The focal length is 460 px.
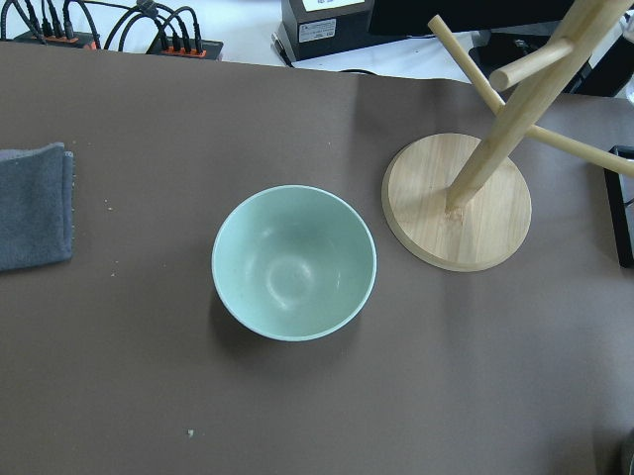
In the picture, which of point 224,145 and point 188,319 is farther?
point 224,145

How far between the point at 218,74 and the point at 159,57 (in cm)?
6.9

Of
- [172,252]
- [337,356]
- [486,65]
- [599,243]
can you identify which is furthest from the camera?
[486,65]

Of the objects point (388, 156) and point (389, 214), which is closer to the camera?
point (389, 214)

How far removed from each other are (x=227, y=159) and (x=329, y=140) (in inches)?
4.25

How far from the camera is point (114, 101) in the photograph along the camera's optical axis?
48.5cm

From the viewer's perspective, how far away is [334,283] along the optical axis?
405 mm

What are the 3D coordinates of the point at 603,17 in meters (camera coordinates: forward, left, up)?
(0.235, -0.147, 0.113)

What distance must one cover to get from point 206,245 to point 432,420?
9.94 inches

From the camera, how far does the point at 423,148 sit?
18.52 inches

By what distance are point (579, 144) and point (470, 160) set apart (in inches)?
3.61

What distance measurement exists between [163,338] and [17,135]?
266 millimetres

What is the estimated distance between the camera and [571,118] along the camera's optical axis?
0.508m

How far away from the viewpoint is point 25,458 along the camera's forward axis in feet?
1.178

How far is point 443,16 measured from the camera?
0.485m

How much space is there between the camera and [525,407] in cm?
39.3

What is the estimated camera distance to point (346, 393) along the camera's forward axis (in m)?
0.389

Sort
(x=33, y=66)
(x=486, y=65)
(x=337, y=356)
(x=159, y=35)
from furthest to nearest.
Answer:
(x=486, y=65), (x=159, y=35), (x=33, y=66), (x=337, y=356)

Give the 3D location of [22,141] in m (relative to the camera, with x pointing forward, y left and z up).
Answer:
(0.461, 0.299, 0.096)

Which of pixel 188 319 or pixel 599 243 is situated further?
pixel 599 243

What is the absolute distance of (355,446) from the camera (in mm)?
375

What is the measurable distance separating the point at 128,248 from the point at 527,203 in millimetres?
388

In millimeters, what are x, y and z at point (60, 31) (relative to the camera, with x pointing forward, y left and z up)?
(598, 337, 269)
